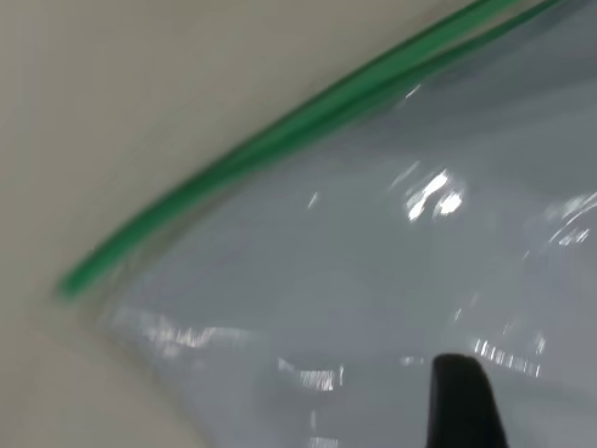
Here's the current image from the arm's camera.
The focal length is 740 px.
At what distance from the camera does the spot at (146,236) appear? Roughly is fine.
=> 35cm.
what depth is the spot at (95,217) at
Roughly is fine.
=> 36cm.
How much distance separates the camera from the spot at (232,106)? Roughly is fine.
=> 36cm.
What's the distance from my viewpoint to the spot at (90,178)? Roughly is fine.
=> 36cm.
